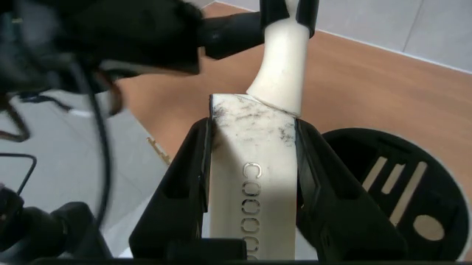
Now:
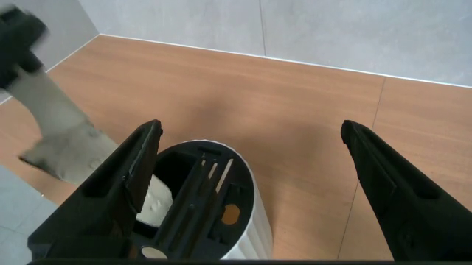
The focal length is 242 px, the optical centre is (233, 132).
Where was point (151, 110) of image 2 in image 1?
hidden
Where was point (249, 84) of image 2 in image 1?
[378, 79]
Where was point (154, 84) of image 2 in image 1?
hidden
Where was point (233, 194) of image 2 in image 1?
[429, 204]
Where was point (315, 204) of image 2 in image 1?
hidden
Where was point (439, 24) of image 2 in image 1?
out of view
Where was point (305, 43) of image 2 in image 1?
out of view
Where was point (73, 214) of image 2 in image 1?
on the gripper
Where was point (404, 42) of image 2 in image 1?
out of view
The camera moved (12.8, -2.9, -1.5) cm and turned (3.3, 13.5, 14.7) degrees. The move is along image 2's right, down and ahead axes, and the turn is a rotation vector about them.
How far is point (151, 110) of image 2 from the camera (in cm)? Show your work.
Same point in image 1: hidden, so can't triangulate
Depth ≈ 69.2 cm
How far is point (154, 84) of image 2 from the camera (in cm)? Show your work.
Same point in image 1: hidden, so can't triangulate
Depth ≈ 77.3 cm
